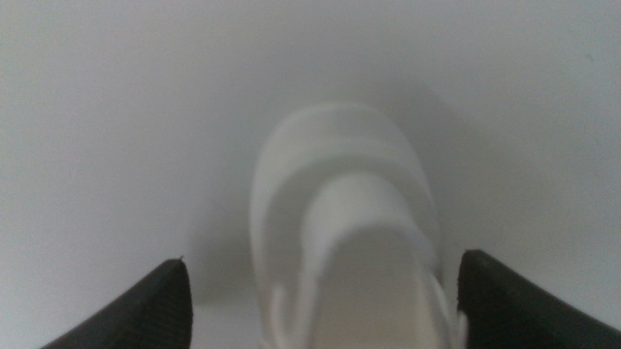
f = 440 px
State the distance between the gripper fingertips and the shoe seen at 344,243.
0.011 metres
